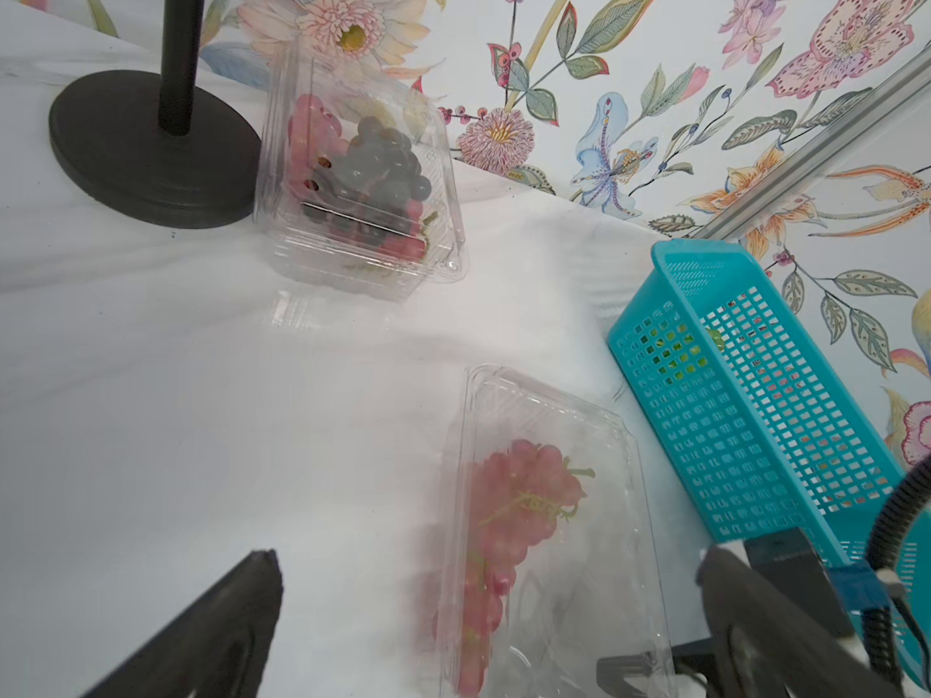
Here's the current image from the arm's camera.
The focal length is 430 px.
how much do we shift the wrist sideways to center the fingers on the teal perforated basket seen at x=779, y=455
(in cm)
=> 21.2 to the right
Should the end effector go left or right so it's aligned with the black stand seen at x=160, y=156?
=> left
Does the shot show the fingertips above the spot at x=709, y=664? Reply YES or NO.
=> YES
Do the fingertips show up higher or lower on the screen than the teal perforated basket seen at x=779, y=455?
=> lower
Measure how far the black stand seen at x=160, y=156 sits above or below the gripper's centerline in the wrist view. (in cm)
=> 5.9 up
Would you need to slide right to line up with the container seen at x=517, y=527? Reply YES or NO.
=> YES
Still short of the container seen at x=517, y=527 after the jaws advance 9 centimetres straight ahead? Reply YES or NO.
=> YES
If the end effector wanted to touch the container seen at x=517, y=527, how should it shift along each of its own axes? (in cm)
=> 1.5 to the right, then 13.0 down, then 12.1 forward
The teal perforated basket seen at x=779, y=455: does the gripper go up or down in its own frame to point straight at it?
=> down
